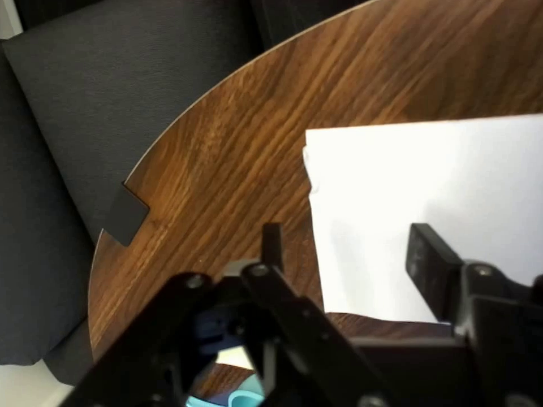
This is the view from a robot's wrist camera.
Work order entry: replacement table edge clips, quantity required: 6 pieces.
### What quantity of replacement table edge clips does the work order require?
The work order requires 6 pieces.

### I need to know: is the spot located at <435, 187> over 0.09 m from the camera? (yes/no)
yes

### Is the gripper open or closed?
The gripper is open.

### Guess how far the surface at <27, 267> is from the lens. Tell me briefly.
About 1.214 m from the camera.

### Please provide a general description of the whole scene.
A flat white sheet lies on a wooden table with a curved edge, and a small dark square piece sits at the table's rim. Dark grey upholstered seating is visible beside the table. Black gripper parts occupy the lower part of the view, with a light blue object partly visible beneath them.

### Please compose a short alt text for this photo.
A black robotic gripper is positioned above a wooden table holding a white sheet.

